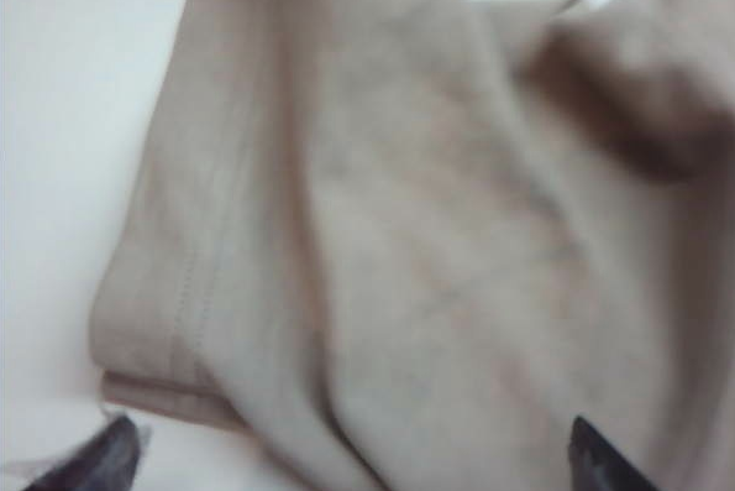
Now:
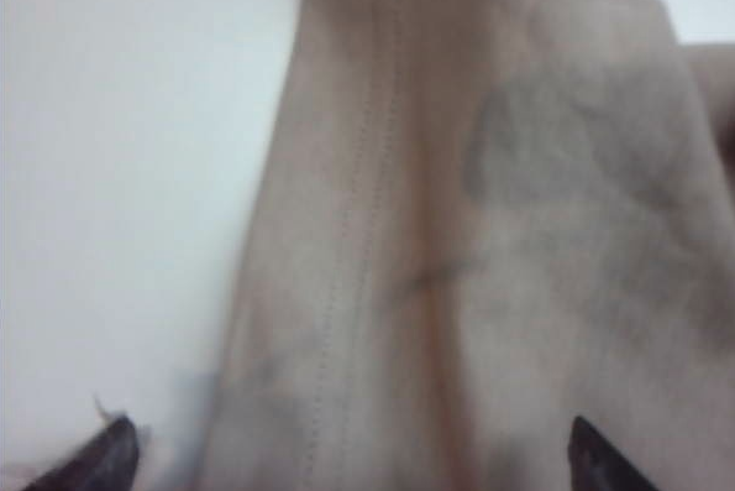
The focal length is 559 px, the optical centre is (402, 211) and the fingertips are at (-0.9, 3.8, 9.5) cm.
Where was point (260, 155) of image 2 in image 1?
[161, 65]
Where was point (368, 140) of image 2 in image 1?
[247, 56]
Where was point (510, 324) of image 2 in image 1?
[349, 181]
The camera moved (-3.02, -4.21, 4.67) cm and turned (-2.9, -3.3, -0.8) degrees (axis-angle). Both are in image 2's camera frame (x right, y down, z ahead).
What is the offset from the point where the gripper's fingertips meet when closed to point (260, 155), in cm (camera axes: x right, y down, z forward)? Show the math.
Same point in image 1: (161, 65)
Lens distortion: small
Corrected for the turn = (161, 65) rotated by (2.9, 3.3, 0.8) degrees = (197, 35)
Disparity in y = 35 - 155 = -120 px
Pixels from centre = 35 - 211 = -176 px
Depth = (focal length * move down - pixels from centre * move ahead) / disparity = (559 * (-4.21) - (-176) * 4.67) / (-120) = (-2353.39 - (-821.92)) / (-120) = -1531.47 / (-120) = 12.8 cm
Right of the camera = (x - centre x) * depth / focal length = (260 - 402) * 12.8 / 559 = -3.3 cm
Down from the camera = (y - centre y) * depth / focal length = (155 - 211) * 12.8 / 559 = -1.3 cm
Offset = (right, down, depth) - fingertips = (-3.3, -1.3, 12.8) - (-0.9, 3.8, 9.5) = (-2.4, -5.1, 3.3) cm
If I closed now, would that point be between the fingertips? no
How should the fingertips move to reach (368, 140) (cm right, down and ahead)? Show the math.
Same point in image 1: (247, 56)
Lens distortion: small
Corrected for the turn = (247, 56) rotated by (2.9, 3.3, 0.8) degrees = (281, 26)
Disparity in y = 26 - 140 = -114 px
Pixels from centre = 26 - 211 = -185 px
Depth = (focal length * move down - pixels from centre * move ahead) / disparity = (559 * (-4.21) - (-185) * 4.67) / (-114) = (-2353.39 - (-863.95)) / (-114) = -1489.44 / (-114) = 13.1 cm
Right of the camera = (x - centre x) * depth / focal length = (368 - 402) * 13.1 / 559 = -0.8 cm
Down from the camera = (y - centre y) * depth / focal length = (140 - 211) * 13.1 / 559 = -1.7 cm
Offset = (right, down, depth) - fingertips = (-0.8, -1.7, 13.1) - (-0.9, 3.8, 9.5) = (0.1, -5.5, 3.6) cm
If I closed now, would that point be between the fingertips? no
